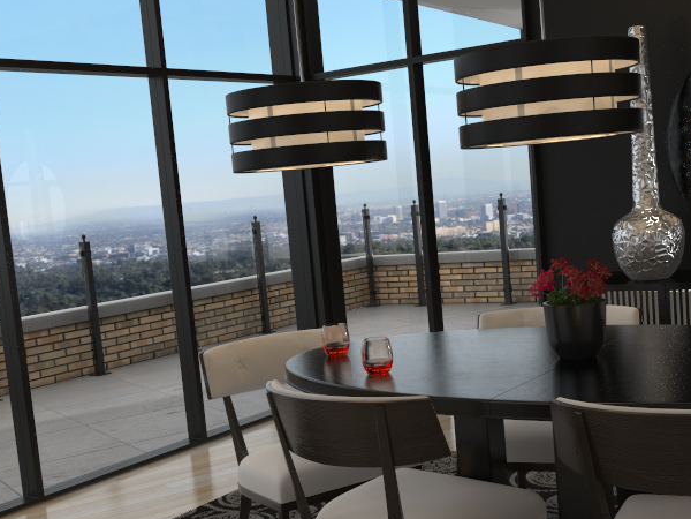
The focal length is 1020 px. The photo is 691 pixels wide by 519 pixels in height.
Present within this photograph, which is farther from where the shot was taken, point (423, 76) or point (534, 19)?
point (423, 76)

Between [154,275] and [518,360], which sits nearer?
[518,360]

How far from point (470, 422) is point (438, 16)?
3.30 meters

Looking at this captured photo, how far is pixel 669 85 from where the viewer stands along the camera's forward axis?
519 cm

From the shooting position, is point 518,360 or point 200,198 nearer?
point 518,360

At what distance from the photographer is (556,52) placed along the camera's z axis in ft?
9.00

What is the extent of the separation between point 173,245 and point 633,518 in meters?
3.54

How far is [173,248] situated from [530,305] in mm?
2022

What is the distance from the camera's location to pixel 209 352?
3.63 meters

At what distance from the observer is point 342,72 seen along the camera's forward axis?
20.5 feet

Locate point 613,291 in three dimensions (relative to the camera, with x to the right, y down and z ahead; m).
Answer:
(1.28, 0.15, 4.85)

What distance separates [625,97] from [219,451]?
3.18 metres

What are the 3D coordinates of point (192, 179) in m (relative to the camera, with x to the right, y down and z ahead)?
(-0.85, -0.44, 5.72)

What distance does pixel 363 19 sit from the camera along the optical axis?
6189mm

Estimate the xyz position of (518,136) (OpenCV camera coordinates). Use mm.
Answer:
(474, -334, 2790)

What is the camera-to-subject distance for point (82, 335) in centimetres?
506

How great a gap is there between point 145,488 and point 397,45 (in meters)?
2.94

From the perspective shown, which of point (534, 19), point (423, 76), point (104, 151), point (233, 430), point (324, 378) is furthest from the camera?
point (423, 76)

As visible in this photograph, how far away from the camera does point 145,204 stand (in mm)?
5430

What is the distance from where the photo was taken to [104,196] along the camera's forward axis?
5205mm

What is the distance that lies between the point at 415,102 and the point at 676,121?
1530 mm

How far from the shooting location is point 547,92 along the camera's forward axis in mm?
2753

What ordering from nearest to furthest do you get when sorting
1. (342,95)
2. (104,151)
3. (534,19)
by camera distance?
(342,95)
(104,151)
(534,19)
